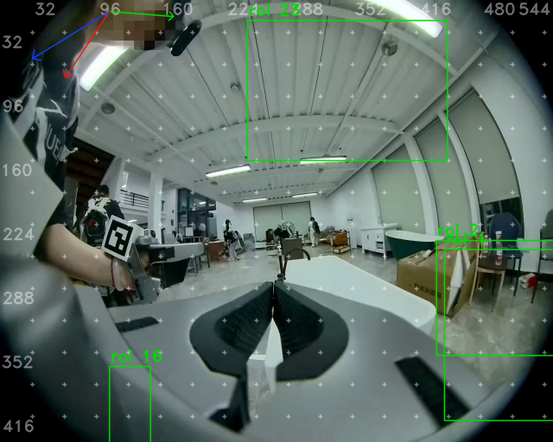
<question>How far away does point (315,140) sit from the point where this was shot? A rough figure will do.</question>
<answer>Approximately 269 centimeters.</answer>
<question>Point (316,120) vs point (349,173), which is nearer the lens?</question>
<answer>Point (316,120).</answer>
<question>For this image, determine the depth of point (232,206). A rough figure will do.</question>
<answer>Approximately 523 centimeters.</answer>
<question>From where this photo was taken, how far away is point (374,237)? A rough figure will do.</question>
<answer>Approximately 294 centimeters.</answer>
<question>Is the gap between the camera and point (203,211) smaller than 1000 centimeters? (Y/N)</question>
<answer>Y.</answer>
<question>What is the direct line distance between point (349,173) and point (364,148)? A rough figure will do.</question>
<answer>Approximately 137 centimeters.</answer>
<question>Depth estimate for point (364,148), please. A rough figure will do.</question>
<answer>Approximately 296 centimeters.</answer>
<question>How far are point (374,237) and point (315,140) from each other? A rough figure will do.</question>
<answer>Approximately 288 centimeters.</answer>
